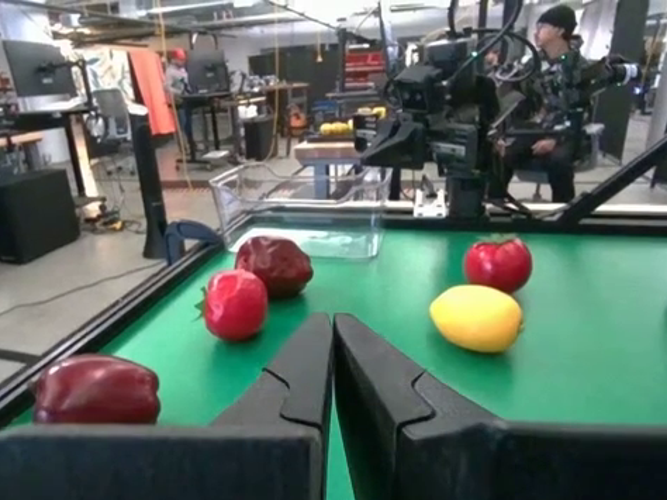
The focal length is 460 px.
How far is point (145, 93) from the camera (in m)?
4.446
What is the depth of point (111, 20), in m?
4.652
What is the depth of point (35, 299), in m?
2.728
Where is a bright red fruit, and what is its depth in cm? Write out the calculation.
Location: (94, 389)
Endpoints: (34, 389), (156, 389)
Span in pixels = 156 − 34 = 122 px
Physical span ≈ 7.7 cm
Distance = focal length × physical span / span in pixels = 460 × 7.7 / 122 = 29.0 cm
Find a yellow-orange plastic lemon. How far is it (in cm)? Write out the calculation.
Location: (476, 311)
Endpoints: (429, 310), (520, 325)
Span in pixels = √((520 − 429)² + (325 − 310)²) = 92 px
Physical span ≈ 7.6 cm
Distance = focal length × physical span / span in pixels = 460 × 7.6 / 92 = 38.0 cm
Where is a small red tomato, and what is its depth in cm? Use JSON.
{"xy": [497, 258], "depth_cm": 46.9}
